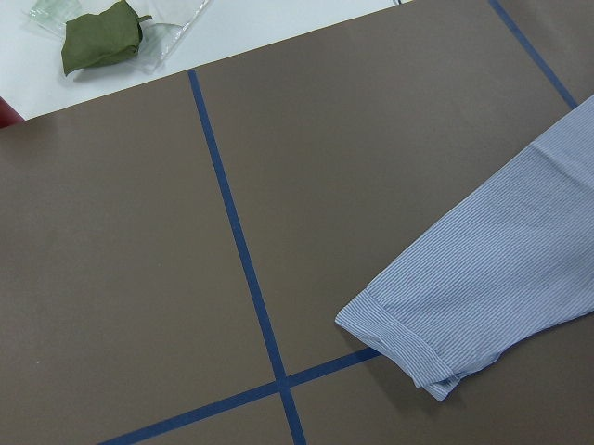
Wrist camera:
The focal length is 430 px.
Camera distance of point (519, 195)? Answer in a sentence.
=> The range from the camera to point (519, 195) is 44.6 cm.
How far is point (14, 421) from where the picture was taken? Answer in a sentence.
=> From the look of it, point (14, 421) is 39.5 cm from the camera.
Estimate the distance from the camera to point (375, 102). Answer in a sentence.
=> The distance from the camera to point (375, 102) is 50.8 cm.
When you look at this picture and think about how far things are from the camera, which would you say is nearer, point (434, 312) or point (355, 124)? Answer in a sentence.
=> Of point (434, 312) and point (355, 124), the shallower in depth is point (434, 312).
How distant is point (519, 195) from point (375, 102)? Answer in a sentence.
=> Point (519, 195) lies at a distance from point (375, 102) of about 18.9 cm.
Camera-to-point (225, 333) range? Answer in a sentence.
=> In camera coordinates, point (225, 333) has a depth of 41.3 cm.
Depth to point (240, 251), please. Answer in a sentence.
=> Point (240, 251) is at a depth of 44.5 cm.
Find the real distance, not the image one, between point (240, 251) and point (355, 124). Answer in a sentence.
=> Measured in 3D, the distance from point (240, 251) to point (355, 124) is 19.7 cm.
